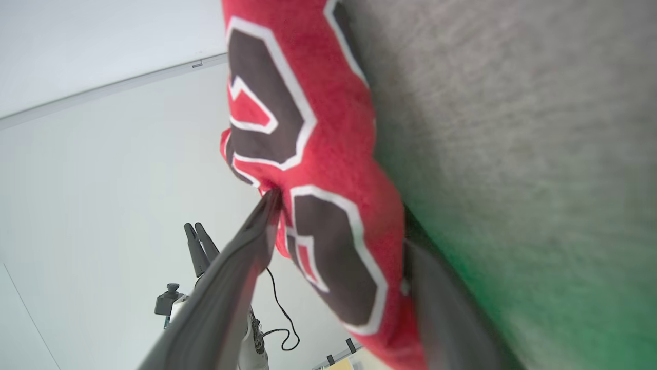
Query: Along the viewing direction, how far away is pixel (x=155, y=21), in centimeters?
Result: Looks like 62 cm.
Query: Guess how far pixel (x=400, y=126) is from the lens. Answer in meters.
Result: Somewhere near 0.08 m.
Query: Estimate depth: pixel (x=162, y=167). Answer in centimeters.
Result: About 86 cm from the camera.
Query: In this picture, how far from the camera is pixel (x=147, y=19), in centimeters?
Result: Close to 60 cm.
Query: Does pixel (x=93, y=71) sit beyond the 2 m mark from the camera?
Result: no
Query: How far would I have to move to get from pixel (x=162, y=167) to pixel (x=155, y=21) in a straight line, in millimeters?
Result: About 450 mm apart.
